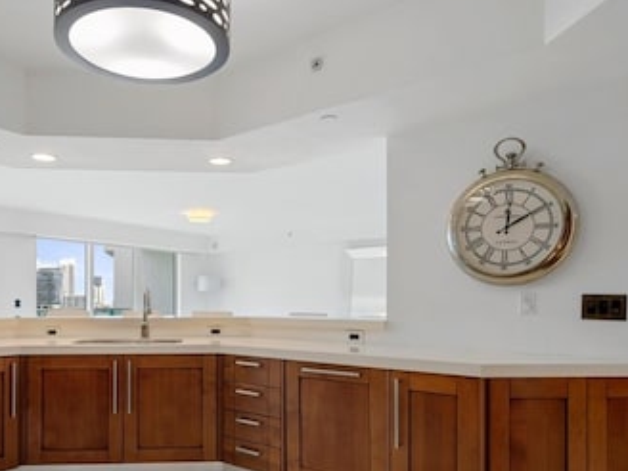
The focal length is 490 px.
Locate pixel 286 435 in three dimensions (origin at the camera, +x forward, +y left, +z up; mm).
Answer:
(2583, 166, -1114)

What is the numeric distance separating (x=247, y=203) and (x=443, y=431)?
4.97 metres

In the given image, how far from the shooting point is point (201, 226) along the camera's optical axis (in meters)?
9.15

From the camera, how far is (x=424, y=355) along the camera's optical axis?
2.43 meters

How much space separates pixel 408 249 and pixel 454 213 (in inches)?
13.3

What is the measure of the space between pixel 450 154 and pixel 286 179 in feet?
9.07

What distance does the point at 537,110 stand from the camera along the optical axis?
2813 mm

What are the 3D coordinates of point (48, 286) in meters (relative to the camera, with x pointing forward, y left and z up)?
(7.14, 4.31, -0.81)

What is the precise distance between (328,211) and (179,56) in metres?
5.89

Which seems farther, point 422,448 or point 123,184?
point 123,184

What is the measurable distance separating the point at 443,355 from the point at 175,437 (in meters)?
1.61

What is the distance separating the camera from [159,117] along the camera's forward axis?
2964mm

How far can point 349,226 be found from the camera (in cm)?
839

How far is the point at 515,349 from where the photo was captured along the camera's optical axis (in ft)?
8.86

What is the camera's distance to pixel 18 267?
21.5 ft

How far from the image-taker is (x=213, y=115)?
10.1ft

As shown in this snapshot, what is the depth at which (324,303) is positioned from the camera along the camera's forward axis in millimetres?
8693

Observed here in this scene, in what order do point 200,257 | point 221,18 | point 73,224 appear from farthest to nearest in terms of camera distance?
point 200,257 > point 73,224 > point 221,18

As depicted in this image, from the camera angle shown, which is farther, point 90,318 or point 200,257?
point 200,257

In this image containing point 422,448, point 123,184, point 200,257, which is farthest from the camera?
point 200,257

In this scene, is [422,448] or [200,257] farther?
[200,257]

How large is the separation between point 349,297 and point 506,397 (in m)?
6.38

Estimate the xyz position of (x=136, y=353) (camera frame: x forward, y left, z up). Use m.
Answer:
(2.74, 1.09, -0.72)
